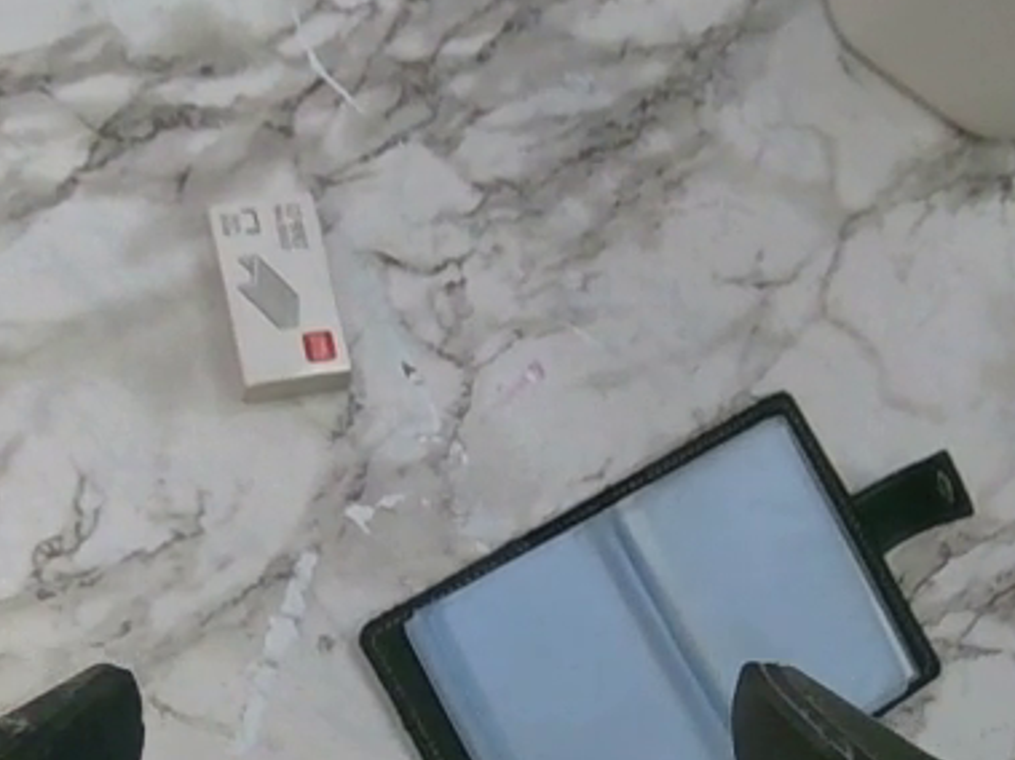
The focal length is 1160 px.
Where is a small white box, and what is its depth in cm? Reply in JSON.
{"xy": [293, 357], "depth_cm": 32.0}
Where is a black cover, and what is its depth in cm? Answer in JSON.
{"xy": [933, 491], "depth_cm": 35.8}
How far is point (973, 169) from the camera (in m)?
0.406
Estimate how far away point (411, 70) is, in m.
0.359
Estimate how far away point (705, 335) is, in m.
0.370
